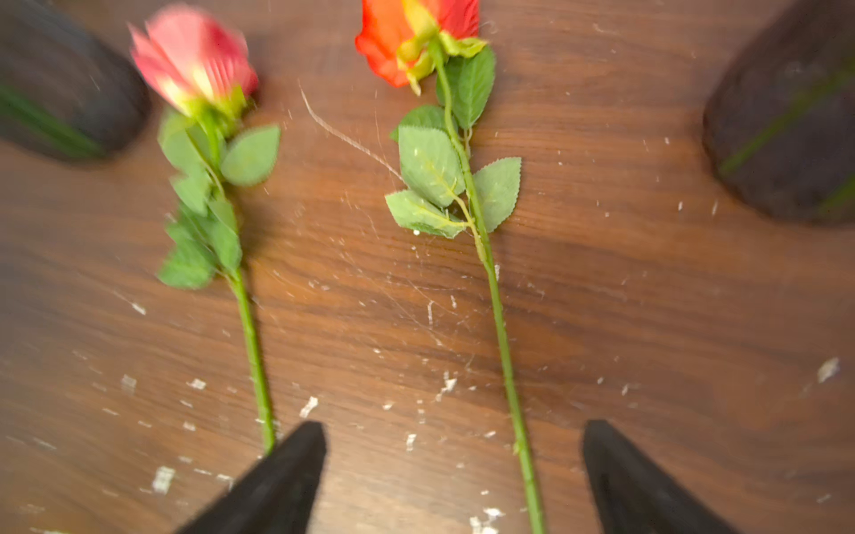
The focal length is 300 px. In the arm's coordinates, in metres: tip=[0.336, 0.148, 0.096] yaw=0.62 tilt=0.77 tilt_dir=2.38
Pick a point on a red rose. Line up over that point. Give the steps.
Red rose: pixel (416, 28)
Where the gripper would land: (463, 405)
Error right in the image ≈ -0.021 m
Error up in the image ≈ 0.210 m
Image right, in the arm's axes = (cos(yaw), sin(yaw)) = (cos(0.62), sin(0.62)) = (0.814, 0.581)
Image up, in the arm's axes = (-sin(yaw), cos(yaw)) = (-0.581, 0.814)
Move = error right × image right + error up × image up = -0.021 × (0.814, 0.581) + 0.210 × (-0.581, 0.814) = (-0.139, 0.159) m
Target = tip + move = (0.336, 0.148) + (-0.139, 0.159) = (0.197, 0.307) m
Distance to move = √((-0.139)² + 0.159²) = 0.211 m
Lined up before moving (within 0.02 m)? 0.211 ≥ 0.02, so no
